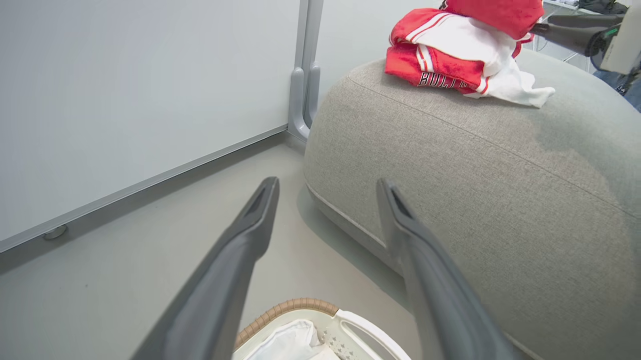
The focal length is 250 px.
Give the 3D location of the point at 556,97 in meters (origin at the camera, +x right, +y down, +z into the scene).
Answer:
(0.341, -0.108, 0.346)

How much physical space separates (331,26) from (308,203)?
47.7 centimetres

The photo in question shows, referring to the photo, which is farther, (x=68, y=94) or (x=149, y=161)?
(x=149, y=161)

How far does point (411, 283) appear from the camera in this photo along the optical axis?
0.236 ft

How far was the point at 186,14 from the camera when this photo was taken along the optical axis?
0.377 metres

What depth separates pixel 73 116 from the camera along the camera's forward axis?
327 mm

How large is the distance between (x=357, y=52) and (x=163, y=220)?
0.734 m

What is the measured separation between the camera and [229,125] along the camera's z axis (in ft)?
1.823

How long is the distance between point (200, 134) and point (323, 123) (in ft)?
0.928

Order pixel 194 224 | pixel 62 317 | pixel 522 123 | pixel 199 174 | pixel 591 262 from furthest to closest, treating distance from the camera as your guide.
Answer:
pixel 199 174 → pixel 194 224 → pixel 62 317 → pixel 522 123 → pixel 591 262

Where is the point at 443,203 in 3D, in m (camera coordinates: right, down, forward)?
(0.150, 0.041, 0.303)

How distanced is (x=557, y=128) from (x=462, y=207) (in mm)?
146

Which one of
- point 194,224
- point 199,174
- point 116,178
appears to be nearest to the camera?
point 116,178

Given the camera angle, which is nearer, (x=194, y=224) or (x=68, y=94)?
(x=68, y=94)

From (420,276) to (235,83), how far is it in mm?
538

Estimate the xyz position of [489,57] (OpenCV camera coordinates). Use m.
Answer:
(0.203, -0.138, 0.294)

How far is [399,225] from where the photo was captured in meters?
0.081

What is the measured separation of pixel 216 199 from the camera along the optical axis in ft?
1.805

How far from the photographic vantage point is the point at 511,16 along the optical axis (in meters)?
0.276

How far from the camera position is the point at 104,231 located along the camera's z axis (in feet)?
1.453

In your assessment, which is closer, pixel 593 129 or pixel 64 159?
pixel 593 129

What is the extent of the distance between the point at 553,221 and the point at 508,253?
0.191 feet

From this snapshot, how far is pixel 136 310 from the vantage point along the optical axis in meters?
0.357
